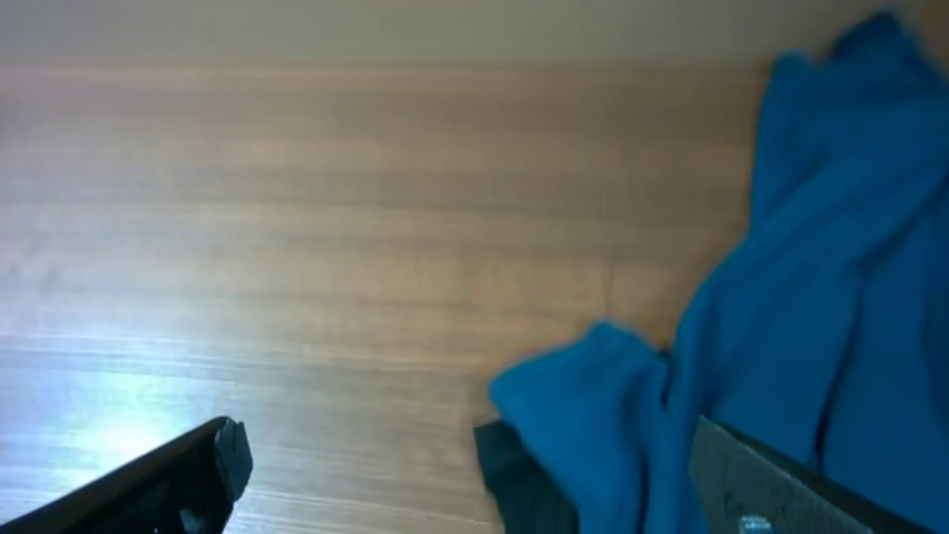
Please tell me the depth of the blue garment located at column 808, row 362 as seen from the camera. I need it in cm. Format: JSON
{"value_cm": 31.1}
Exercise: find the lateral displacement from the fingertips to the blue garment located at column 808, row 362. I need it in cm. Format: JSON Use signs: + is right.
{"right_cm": 22.0}
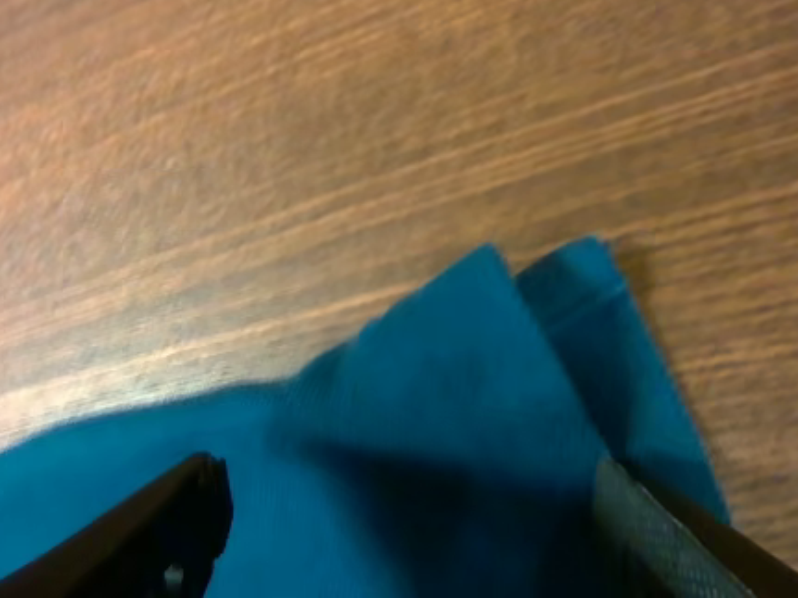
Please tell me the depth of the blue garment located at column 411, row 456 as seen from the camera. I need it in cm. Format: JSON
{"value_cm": 11.4}
